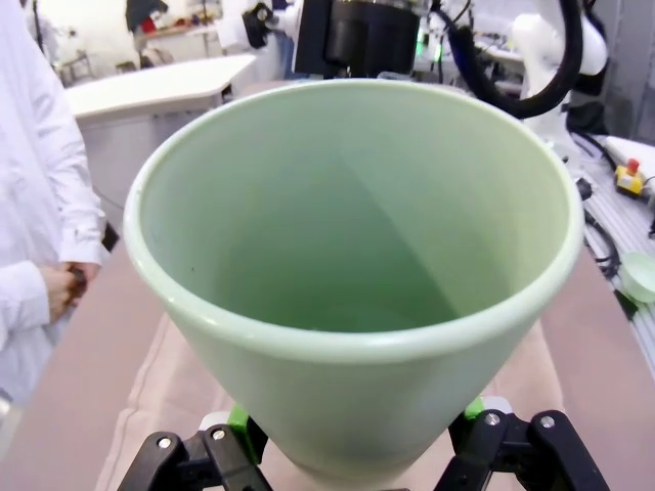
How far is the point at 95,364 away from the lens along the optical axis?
28.2 cm

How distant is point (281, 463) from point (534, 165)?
0.766 feet

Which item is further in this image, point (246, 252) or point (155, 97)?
point (155, 97)

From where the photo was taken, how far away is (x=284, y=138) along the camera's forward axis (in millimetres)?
107

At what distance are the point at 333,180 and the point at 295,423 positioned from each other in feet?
0.25

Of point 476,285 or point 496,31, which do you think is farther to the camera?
point 496,31

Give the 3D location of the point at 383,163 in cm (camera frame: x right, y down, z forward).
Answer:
(1.8, -2.8, 11.5)

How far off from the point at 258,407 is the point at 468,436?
0.06 metres

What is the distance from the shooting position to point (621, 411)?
229mm

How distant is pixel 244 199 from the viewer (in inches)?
4.27

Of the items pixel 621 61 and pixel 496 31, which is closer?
pixel 496 31

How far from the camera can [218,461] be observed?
8.4cm

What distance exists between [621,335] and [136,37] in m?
5.92

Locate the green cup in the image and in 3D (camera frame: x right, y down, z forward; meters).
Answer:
(358, 257), at (0.012, 0.002, 0.136)

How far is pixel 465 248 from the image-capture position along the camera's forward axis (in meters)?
0.11

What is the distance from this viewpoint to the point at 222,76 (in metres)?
1.16

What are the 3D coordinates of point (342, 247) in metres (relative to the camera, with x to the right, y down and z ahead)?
(0.006, -0.002, 0.134)

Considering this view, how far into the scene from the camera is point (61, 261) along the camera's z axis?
0.47 meters
